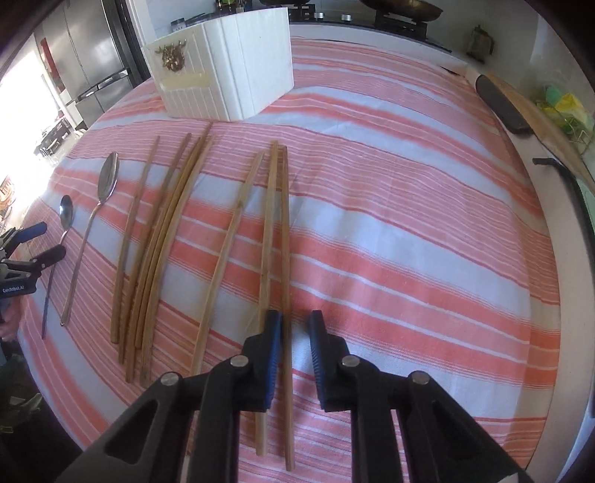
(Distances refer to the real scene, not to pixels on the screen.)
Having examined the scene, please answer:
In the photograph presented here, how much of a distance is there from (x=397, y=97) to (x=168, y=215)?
0.306 meters

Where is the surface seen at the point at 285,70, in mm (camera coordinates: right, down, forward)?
(-10, -226, 210)

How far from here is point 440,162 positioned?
173mm

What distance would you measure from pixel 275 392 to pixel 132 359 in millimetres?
100

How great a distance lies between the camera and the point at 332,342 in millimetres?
92

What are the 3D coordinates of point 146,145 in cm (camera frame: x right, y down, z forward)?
(-18.4, -14.0, 21.8)

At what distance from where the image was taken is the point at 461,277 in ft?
0.417

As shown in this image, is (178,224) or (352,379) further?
(178,224)

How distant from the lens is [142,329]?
12.4 centimetres

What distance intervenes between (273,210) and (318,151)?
0.243ft

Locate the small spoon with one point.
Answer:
[66, 214]

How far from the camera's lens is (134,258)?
0.490 feet

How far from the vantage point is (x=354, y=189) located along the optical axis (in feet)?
0.530

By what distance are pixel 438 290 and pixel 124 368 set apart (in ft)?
0.718

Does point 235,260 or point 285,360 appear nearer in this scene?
point 285,360

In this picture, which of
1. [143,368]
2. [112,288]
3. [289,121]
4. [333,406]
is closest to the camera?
[333,406]

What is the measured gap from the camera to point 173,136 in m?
0.217

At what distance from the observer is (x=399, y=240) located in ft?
0.466
